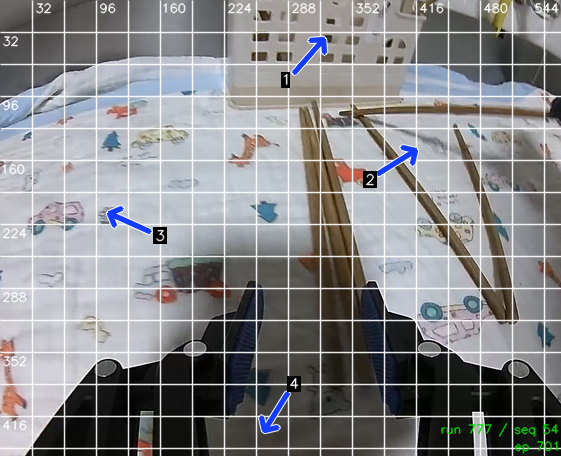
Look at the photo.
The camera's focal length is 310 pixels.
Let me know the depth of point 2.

25.1 centimetres

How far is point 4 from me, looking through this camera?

11.6 centimetres

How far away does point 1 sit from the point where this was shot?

23.2 centimetres

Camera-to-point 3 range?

18.6 centimetres

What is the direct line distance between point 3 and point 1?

22.2 centimetres

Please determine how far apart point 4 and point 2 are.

24.5 centimetres

